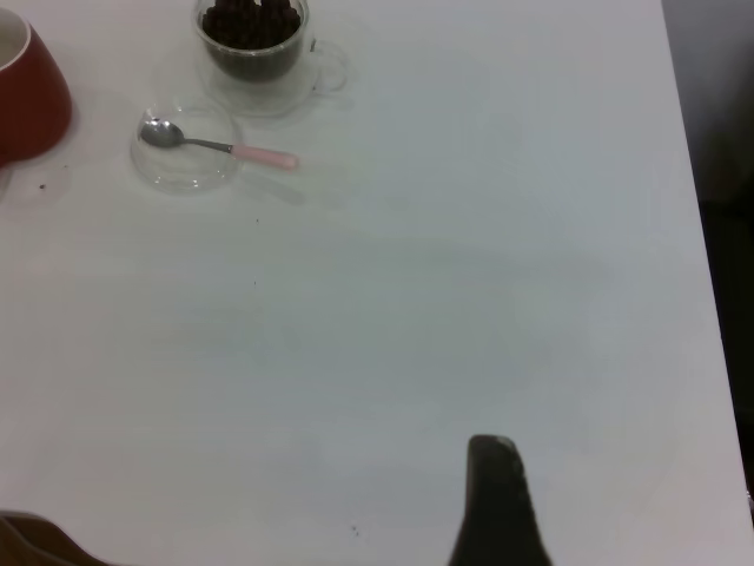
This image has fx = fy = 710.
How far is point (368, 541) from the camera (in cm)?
44.1
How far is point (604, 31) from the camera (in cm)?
66.3
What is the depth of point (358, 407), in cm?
48.1
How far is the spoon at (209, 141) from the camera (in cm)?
56.3
